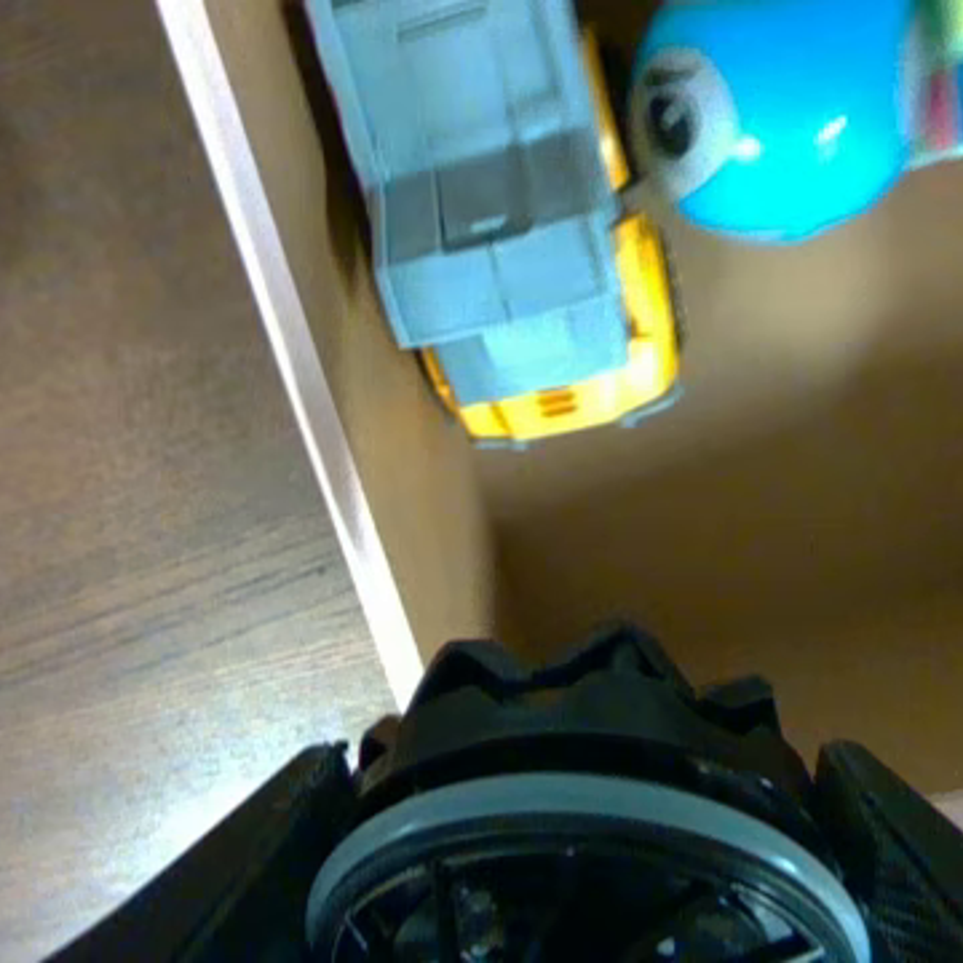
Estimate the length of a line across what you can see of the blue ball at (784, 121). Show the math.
Actual span ≈ 5.3 cm
Endpoints: (632, 121), (916, 121)
Apparent span = 916 - 632 = 284 px
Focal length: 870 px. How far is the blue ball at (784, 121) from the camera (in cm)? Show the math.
Depth = focal length × actual span / apparent span = 870 × 5.3 / 284 = 16.2 cm
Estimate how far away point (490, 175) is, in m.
0.161
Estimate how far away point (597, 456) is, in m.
0.248
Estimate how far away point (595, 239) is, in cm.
15.5
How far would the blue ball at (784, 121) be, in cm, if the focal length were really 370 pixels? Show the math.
Depth = focal length × actual span / apparent span = 370 × 5.3 / 284 = 6.9 cm
